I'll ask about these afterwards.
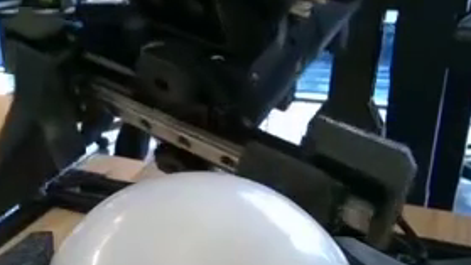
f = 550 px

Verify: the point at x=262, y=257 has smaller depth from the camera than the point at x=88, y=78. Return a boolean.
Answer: true
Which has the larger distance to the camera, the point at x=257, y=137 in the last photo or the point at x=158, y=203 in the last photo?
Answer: the point at x=257, y=137 in the last photo
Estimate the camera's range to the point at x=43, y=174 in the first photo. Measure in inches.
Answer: 8.7 inches
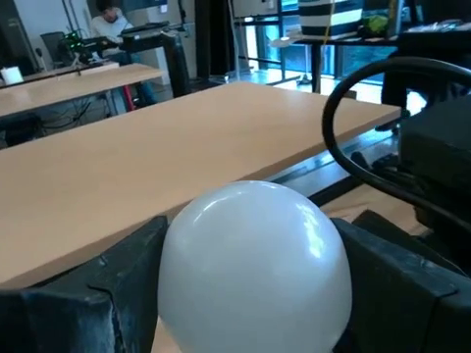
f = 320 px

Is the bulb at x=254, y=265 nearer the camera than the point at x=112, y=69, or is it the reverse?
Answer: the bulb at x=254, y=265
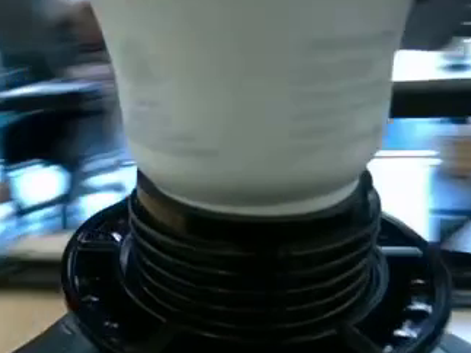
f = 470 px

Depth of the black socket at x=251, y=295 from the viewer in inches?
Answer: 2.5 inches
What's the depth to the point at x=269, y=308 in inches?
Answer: 2.6 inches
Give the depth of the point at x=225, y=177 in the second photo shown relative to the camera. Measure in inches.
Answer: 24.0 inches
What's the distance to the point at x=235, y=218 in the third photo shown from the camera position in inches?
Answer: 2.6 inches
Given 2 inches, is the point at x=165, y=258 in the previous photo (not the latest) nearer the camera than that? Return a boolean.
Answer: false
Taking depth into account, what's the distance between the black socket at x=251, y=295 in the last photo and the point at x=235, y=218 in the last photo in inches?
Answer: 0.4 inches
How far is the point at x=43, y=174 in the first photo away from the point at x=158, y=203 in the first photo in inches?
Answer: 5.8 inches
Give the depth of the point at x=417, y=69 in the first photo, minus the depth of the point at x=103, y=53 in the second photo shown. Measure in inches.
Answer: -88.3 inches
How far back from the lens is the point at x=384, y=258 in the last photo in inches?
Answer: 3.1 inches
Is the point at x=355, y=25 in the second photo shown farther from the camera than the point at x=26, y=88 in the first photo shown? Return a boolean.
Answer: true
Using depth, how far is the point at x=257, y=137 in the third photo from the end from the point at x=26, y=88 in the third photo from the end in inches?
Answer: 3.7 inches
